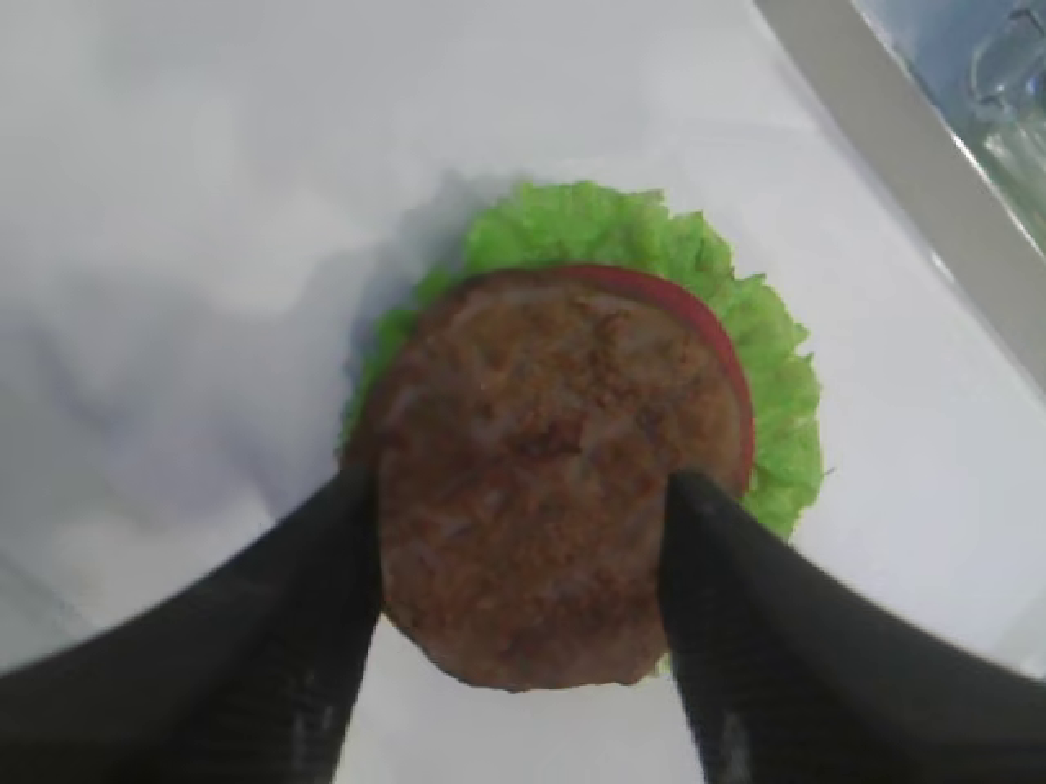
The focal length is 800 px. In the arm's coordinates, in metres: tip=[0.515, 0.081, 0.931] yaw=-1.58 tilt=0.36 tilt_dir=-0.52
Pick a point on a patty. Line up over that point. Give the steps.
Patty: at (564, 492)
Where the gripper would land: (494, 531)
Offset right in the image: about 0.013 m
Offset up in the image: about 0.007 m
Image right, in the arm's axes = (cos(yaw), sin(yaw)) = (cos(-1.58), sin(-1.58)) = (-0.009, -1.000)
Image up, in the arm's axes = (-sin(yaw), cos(yaw)) = (1.000, -0.009)
Move = offset right * image right + offset up * image up = 0.013 * (-0.009, -1.000) + 0.007 * (1.000, -0.009) = (0.007, -0.013) m
New position = tip + move = (0.515, 0.081) + (0.007, -0.013) = (0.522, 0.068) m
Length of the move = sqrt(0.007^2 + (-0.013)^2) = 0.015 m
Lined up to begin with (within 0.02 m)? 0.015 < 0.02, so yes
